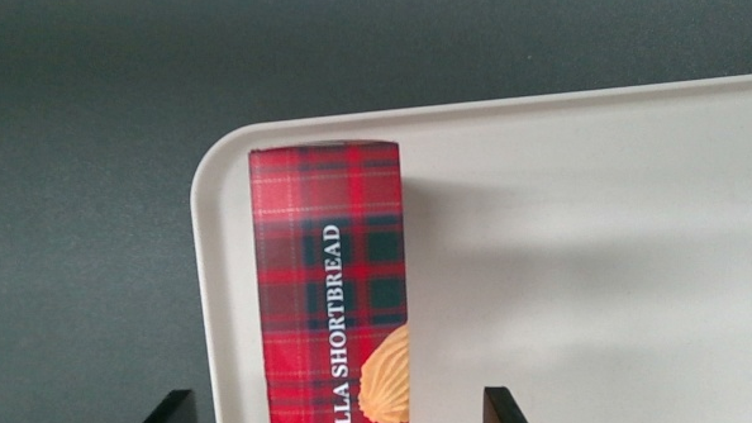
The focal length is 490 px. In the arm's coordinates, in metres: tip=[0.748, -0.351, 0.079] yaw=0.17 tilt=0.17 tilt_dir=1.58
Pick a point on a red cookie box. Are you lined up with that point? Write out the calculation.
Red cookie box: at (331, 304)
Where the gripper would land: (336, 391)
Gap right in the picture ≈ 0.001 m
Gap up in the picture ≈ 0.034 m
Picture right, in the arm's axes = (cos(yaw), sin(yaw)) = (cos(0.17), sin(0.17)) = (0.986, 0.169)
Picture up, in the arm's axes = (-sin(yaw), cos(yaw)) = (-0.169, 0.986)
Move = gap right × picture right + gap up × picture up = 0.001 × (0.986, 0.169) + 0.034 × (-0.169, 0.986) = (-0.005, 0.034) m
New position = tip + move = (0.748, -0.351) + (-0.005, 0.034) = (0.743, -0.317) m
Distance to move = √((-0.005)² + 0.034²) = 0.034 m
Lined up (within 0.02 m)? 0.034 ≥ 0.02, so no
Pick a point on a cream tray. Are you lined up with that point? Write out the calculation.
Cream tray: at (572, 279)
Where the gripper would land: (336, 391)
Gap right in the picture ≈ 0.109 m
Gap up in the picture ≈ 0.031 m
Picture right, in the arm's axes = (cos(yaw), sin(yaw)) = (cos(0.17), sin(0.17)) = (0.986, 0.169)
Picture up, in the arm's axes = (-sin(yaw), cos(yaw)) = (-0.169, 0.986)
Move = gap right × picture right + gap up × picture up = 0.109 × (0.986, 0.169) + 0.031 × (-0.169, 0.986) = (0.102, 0.049) m
New position = tip + move = (0.748, -0.351) + (0.102, 0.049) = (0.850, -0.302) m
Distance to move = √(0.102² + 0.049²) = 0.113 m
Lined up (within 0.02 m)? 0.113 ≥ 0.02, so no
